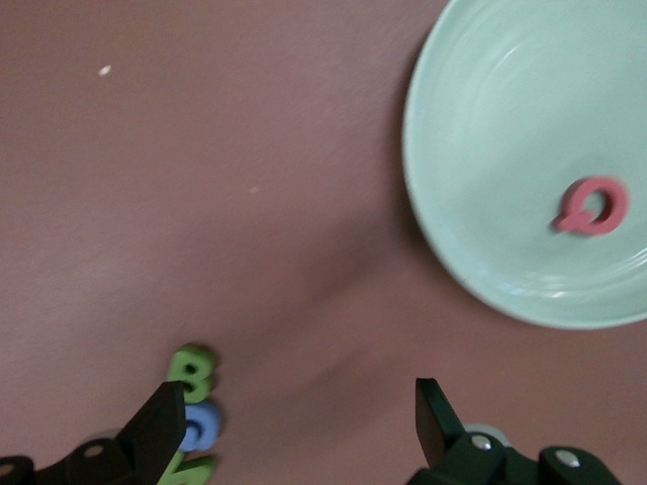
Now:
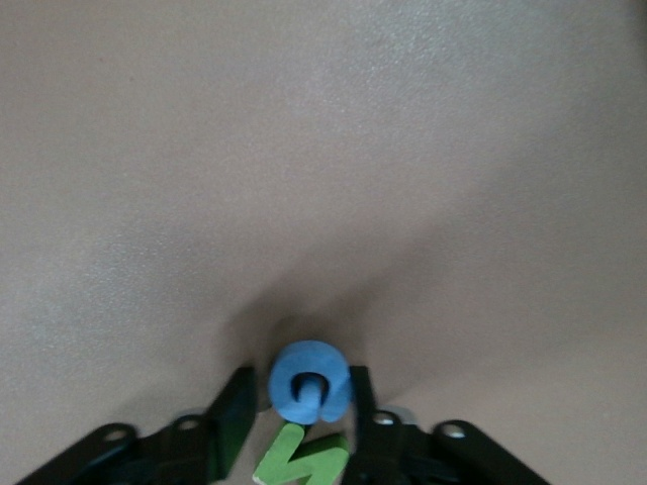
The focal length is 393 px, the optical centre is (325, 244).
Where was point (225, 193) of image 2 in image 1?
[131, 308]
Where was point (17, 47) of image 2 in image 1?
[2, 217]
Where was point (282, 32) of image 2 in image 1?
[166, 215]
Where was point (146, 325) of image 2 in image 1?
[81, 385]
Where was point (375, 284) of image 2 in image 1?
[227, 366]
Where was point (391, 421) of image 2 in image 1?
on the gripper
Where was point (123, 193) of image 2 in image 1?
[67, 305]
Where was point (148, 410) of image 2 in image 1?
[81, 438]
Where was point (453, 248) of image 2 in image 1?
[276, 347]
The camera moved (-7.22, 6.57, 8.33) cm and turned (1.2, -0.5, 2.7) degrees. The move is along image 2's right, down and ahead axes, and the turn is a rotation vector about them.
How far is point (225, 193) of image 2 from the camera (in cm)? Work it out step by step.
Same point in image 1: (131, 308)
Lens distortion: small
Without the rotation = (131, 308) rotated by (-1.2, 0.5, -2.7) degrees = (138, 325)
Disparity in y = 325 - 193 = 132 px
Pixels from centre = 325 - 244 = 81 px
Depth = (focal length * move down - pixels from centre * move ahead) / disparity = (393 * 6.57 - 81 * 8.33) / 132 = (2582.01 - 674.73) / 132 = 1907.28 / 132 = 14.4 cm
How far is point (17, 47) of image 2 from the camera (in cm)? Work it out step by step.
Same point in image 1: (2, 217)
Lens distortion: small
Without the rotation = (2, 217) rotated by (-1.2, 0.5, -2.7) degrees = (7, 240)
Disparity in y = 240 - 47 = 193 px
Pixels from centre = 240 - 244 = -4 px
Depth = (focal length * move down - pixels from centre * move ahead) / disparity = (393 * 6.57 - (-4) * 8.33) / 193 = (2582.01 - (-33.32)) / 193 = 2615.33 / 193 = 13.6 cm
